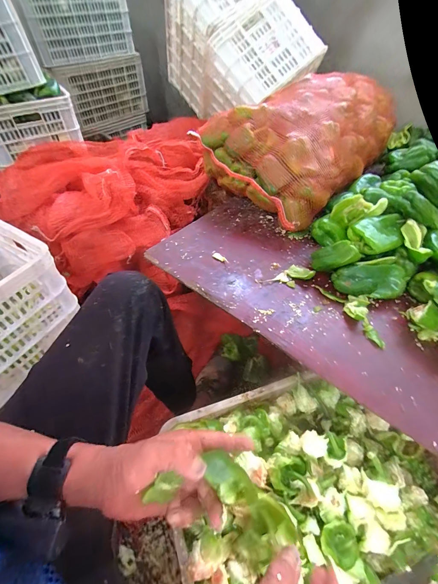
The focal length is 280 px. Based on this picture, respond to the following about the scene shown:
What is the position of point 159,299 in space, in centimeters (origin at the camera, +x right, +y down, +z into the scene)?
(-11.4, 1.4, 52.7)

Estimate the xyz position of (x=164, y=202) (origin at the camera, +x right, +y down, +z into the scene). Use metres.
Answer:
(-0.197, -0.328, 1.007)

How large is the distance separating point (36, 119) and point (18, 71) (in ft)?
0.52

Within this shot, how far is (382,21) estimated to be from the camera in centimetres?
103.5

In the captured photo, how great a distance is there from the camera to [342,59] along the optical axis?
1.15m

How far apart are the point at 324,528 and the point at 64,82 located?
1861 millimetres

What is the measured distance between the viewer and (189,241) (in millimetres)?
785

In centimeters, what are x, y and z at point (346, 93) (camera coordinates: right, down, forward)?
(36.4, -57.0, 79.1)

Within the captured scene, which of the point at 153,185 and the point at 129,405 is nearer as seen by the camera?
the point at 129,405

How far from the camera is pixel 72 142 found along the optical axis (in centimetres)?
112.1

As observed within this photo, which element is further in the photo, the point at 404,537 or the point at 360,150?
the point at 360,150

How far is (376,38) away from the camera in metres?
1.07

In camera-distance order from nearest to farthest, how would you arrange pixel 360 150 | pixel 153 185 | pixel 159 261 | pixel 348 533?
1. pixel 348 533
2. pixel 159 261
3. pixel 360 150
4. pixel 153 185

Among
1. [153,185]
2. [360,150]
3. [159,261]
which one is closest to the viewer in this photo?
[159,261]

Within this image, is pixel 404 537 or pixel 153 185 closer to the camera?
pixel 404 537

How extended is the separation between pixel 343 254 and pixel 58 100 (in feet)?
3.77

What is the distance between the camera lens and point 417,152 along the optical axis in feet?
2.81

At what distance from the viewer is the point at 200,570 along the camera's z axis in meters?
0.38

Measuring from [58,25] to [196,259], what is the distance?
1.31 meters

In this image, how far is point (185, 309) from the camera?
3.202 feet

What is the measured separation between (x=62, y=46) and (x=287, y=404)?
5.613ft

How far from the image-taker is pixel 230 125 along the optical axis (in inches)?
31.36

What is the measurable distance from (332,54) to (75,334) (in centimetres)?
144.6
